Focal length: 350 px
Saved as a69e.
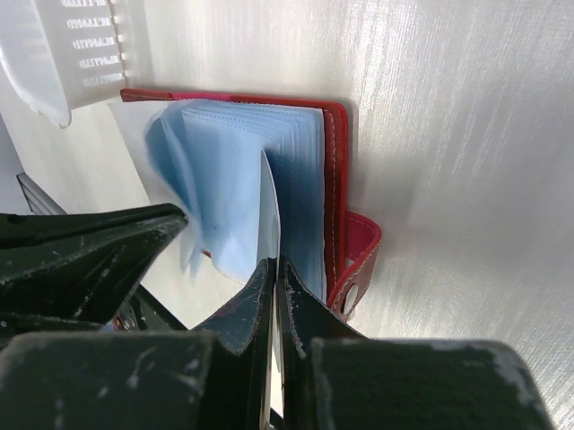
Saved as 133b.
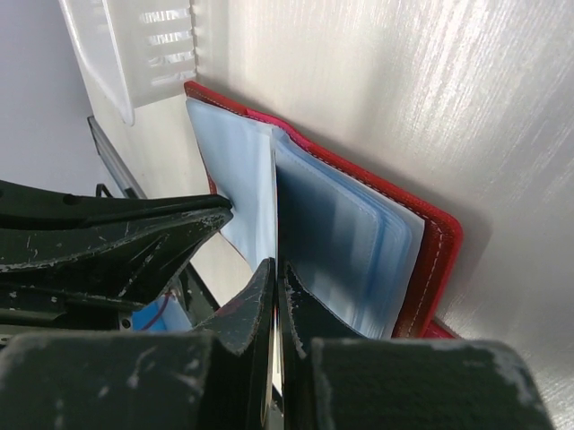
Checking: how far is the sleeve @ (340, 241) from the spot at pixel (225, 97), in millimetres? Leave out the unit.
90
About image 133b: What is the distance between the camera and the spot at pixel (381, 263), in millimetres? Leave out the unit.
110
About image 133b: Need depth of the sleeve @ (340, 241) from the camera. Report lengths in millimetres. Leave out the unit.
125
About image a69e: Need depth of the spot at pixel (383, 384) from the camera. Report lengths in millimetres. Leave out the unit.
31
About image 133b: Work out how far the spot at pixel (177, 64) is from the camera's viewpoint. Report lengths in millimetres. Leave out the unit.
171
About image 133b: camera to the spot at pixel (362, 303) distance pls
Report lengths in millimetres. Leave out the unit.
127
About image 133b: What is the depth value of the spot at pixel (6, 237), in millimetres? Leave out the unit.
153
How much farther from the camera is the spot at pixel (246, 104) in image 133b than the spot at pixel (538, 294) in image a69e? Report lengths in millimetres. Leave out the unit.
56
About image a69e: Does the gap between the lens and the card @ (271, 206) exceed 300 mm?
No
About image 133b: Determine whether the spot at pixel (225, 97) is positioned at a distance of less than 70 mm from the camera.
No
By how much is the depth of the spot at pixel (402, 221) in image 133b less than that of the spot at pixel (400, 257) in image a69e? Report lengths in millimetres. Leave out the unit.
33
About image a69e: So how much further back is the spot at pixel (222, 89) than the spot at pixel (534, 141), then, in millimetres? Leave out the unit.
73
